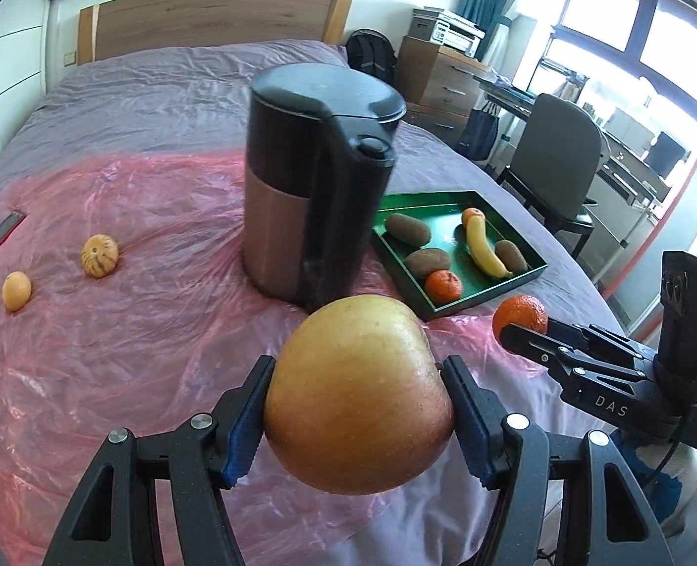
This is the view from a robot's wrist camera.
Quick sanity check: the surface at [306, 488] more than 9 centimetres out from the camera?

Yes

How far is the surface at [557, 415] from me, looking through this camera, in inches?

11.3

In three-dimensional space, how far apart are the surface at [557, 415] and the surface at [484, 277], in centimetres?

23.5

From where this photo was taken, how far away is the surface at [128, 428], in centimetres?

19.5

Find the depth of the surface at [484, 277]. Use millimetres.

436

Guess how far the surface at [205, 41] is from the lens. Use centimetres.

109.6

